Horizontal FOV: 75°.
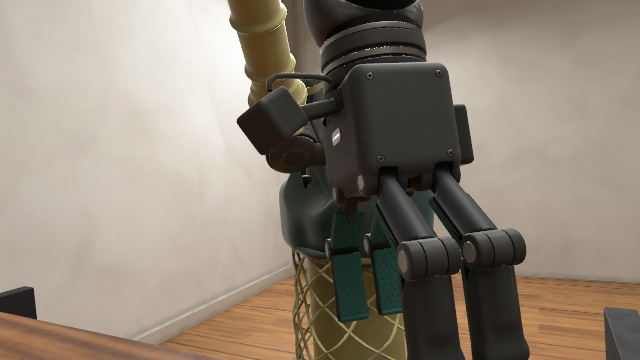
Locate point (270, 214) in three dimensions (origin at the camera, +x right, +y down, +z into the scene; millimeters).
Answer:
(-421, 294, 3584)

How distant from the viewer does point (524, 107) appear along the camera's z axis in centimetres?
316.2

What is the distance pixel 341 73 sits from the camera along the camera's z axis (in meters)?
0.231

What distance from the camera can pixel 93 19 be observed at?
224.9cm

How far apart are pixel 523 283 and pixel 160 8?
3127mm

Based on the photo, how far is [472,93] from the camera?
3329 mm

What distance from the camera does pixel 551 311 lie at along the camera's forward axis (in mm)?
2534

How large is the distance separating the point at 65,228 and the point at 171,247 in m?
0.679

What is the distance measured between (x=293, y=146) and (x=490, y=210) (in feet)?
9.082

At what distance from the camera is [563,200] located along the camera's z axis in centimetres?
308.8

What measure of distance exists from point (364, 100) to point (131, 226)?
2467 millimetres

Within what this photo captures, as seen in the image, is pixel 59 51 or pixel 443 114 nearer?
pixel 443 114

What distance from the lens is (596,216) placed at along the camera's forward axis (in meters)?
2.998

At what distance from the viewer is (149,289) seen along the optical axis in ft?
8.157

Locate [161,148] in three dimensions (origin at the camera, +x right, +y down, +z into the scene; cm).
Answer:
(-98.1, -19.5, 260.7)

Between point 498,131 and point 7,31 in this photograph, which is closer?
point 7,31

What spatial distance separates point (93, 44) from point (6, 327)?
1.936m

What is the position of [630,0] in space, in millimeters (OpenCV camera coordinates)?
(2073, -1199, 2812)

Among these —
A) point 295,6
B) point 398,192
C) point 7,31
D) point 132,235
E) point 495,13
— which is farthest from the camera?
point 295,6

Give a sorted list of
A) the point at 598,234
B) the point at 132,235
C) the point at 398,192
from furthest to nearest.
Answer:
the point at 598,234
the point at 132,235
the point at 398,192

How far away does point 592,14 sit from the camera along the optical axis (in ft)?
9.571

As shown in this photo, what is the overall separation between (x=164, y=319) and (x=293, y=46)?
2.672 m

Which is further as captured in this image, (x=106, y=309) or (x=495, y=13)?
(x=495, y=13)
